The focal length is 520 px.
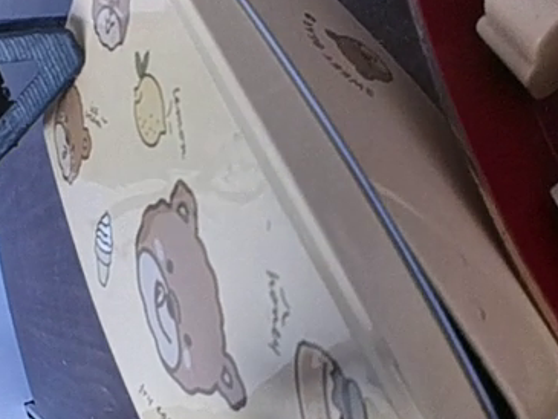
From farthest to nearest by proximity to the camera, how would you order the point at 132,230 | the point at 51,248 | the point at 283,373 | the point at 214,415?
the point at 51,248 > the point at 132,230 > the point at 214,415 > the point at 283,373

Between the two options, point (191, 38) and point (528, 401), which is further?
point (191, 38)

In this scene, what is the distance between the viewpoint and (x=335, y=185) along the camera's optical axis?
0.090 meters

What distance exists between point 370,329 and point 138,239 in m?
0.083

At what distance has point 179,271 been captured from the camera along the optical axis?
0.123 metres

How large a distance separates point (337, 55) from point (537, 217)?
59 mm

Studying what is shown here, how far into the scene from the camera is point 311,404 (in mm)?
89

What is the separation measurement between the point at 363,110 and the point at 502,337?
0.054m

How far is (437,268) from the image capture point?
3.34 inches

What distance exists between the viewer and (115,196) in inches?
5.91

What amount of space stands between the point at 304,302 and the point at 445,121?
6.4 centimetres

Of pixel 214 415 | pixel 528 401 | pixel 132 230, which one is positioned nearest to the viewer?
pixel 528 401

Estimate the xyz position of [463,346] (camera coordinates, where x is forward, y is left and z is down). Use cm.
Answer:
(7.8, -3.0, 2.2)

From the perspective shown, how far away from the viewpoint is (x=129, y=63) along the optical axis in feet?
0.442

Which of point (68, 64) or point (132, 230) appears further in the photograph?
point (68, 64)

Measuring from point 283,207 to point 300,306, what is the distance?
0.017 meters

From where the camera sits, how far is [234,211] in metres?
0.102

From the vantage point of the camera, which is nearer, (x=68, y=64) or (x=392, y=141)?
(x=392, y=141)

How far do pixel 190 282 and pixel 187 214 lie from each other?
0.052 feet

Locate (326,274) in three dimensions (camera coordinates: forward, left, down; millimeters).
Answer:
(83, -8, 10)

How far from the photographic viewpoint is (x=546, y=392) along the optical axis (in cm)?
7.7

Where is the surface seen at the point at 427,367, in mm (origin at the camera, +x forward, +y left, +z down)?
(74, -23, 24)

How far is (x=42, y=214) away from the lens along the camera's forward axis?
1.301 feet
